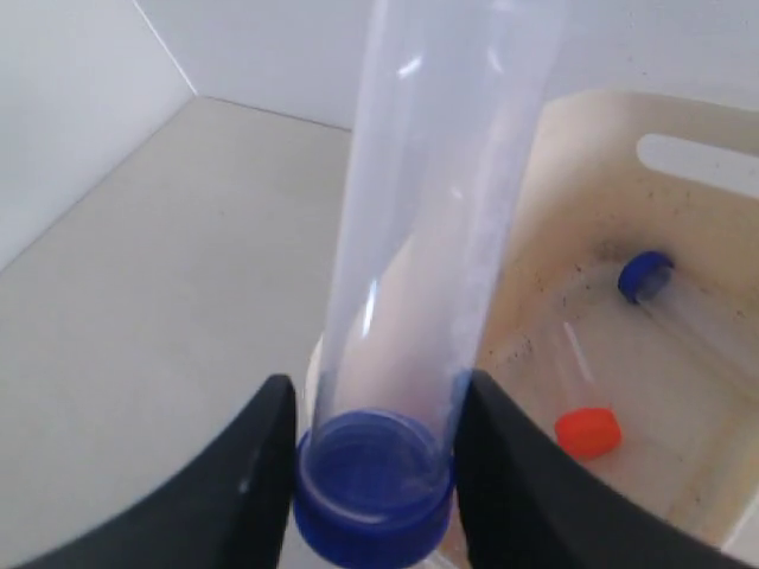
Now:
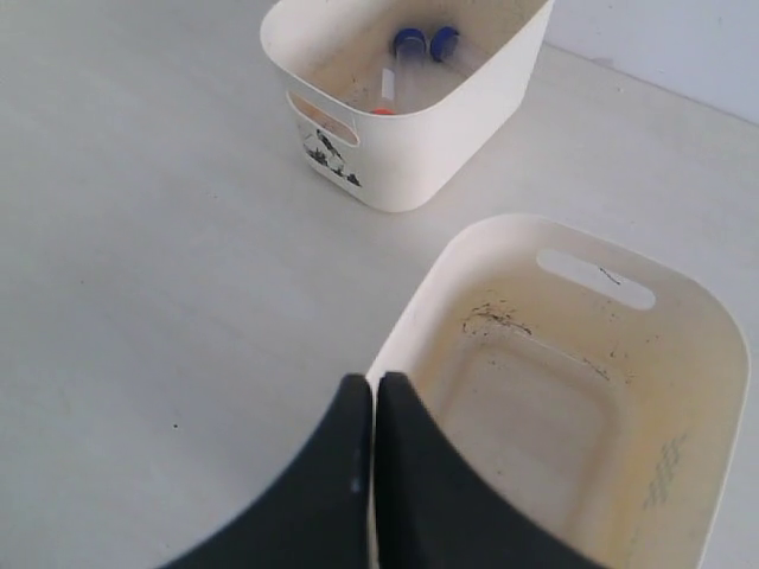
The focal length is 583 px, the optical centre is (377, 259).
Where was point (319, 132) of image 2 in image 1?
hidden
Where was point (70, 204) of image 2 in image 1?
out of view
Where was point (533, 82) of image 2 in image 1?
out of view
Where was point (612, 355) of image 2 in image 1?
out of view
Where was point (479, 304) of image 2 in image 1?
out of view
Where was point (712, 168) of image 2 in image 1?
out of view
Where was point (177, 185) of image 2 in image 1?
hidden
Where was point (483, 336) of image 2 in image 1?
out of view
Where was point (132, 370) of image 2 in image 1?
out of view
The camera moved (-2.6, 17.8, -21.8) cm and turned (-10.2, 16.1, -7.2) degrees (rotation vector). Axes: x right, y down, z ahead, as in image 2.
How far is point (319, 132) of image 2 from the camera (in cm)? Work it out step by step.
In image 1: hidden, so can't triangulate
Depth ≈ 50.3 cm
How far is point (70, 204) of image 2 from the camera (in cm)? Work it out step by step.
In image 1: out of view, so can't triangulate
Depth ≈ 58.5 cm
